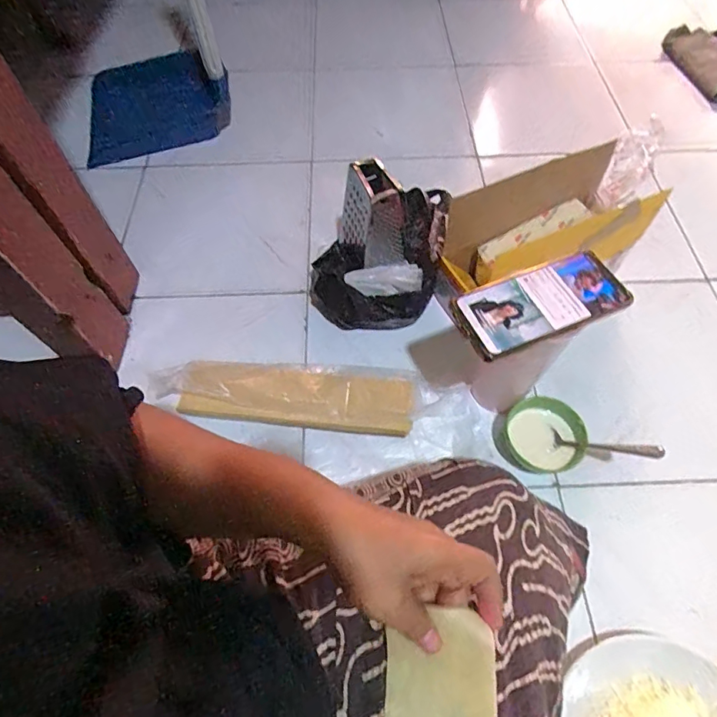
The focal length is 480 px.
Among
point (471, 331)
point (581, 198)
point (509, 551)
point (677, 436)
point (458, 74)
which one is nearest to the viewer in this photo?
point (509, 551)

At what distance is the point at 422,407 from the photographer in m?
0.601

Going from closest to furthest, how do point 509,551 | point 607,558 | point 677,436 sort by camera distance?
1. point 509,551
2. point 607,558
3. point 677,436

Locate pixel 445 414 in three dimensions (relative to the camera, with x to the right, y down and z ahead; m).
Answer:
(0.112, 0.071, 0.611)

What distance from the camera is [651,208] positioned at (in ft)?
1.938

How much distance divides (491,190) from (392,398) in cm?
29.0

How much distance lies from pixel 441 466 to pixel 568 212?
444 mm

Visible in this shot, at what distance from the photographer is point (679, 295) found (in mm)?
702

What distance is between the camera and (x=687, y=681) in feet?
1.511

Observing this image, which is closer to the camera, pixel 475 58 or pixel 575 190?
pixel 575 190

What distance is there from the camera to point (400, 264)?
26.62 inches

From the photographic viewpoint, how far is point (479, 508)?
1.264 feet

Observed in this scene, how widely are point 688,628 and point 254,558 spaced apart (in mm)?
456

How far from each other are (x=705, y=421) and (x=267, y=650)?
1.933ft

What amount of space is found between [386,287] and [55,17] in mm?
693

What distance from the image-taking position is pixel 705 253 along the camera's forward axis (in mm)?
742

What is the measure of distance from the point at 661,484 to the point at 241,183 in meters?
0.862

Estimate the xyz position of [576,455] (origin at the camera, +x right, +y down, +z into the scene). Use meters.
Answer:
(0.252, 0.112, 0.551)

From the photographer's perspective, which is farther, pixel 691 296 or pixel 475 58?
pixel 475 58

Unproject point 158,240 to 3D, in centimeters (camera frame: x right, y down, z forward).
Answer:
(-39.9, -23.5, 95.0)

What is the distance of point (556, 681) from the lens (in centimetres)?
34.0

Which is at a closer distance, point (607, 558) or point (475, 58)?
point (607, 558)

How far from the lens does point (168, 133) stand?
1038 mm
